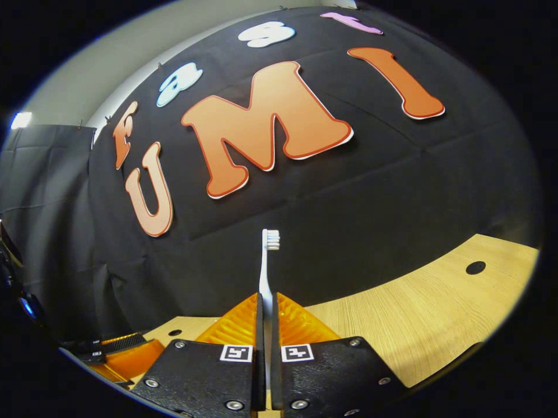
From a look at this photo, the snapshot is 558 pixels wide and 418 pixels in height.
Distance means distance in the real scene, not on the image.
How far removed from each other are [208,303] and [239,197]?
0.397 m

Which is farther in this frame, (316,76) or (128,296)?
(128,296)

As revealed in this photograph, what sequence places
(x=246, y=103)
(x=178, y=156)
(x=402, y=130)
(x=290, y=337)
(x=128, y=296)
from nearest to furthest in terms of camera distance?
1. (x=290, y=337)
2. (x=402, y=130)
3. (x=246, y=103)
4. (x=178, y=156)
5. (x=128, y=296)

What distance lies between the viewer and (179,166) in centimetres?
43.0

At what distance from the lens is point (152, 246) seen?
0.513m

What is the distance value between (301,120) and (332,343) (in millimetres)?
381

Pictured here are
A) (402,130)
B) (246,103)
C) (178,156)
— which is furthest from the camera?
(178,156)

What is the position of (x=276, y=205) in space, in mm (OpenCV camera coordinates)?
(-4, -7, 382)

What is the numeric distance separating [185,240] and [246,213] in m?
0.216

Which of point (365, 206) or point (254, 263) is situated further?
point (254, 263)

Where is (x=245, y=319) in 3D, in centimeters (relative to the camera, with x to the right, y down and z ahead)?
(-2.0, 8.1, 10.0)

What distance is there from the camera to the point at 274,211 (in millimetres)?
385

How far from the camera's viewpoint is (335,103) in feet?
1.015

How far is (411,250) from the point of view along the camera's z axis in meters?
0.328

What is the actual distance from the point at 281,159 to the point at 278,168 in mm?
21

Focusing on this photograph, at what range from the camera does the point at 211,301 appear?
1.576ft

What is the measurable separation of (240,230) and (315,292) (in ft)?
0.802

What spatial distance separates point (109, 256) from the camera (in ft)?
1.715

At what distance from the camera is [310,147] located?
1.114 feet

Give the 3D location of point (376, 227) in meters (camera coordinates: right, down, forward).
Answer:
(0.199, 0.040, 0.340)

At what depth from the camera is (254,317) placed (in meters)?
0.102

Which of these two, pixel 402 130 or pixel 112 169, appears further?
pixel 112 169

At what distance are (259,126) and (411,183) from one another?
340mm
